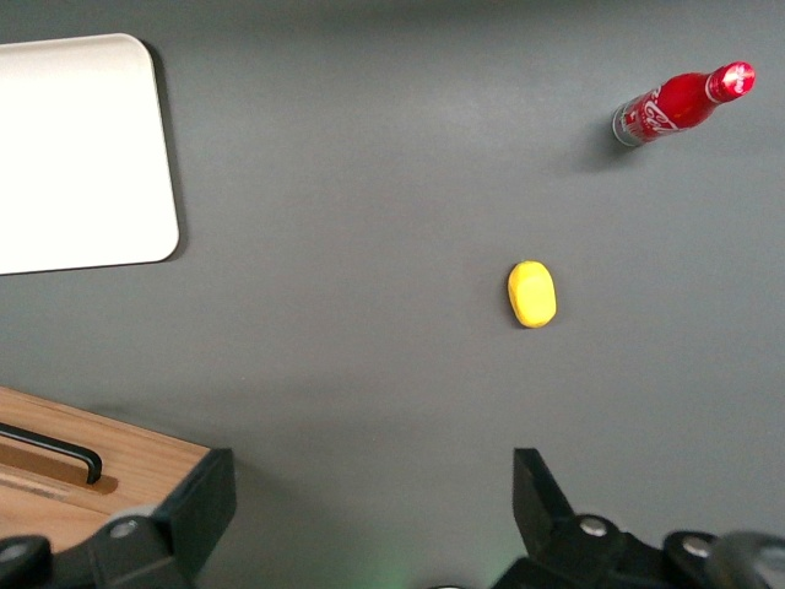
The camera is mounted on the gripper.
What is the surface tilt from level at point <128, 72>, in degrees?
1
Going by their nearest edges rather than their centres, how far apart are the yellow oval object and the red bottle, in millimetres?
163
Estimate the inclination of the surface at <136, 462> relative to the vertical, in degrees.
0
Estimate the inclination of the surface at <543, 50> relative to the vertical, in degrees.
90
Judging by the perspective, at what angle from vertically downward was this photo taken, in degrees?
9
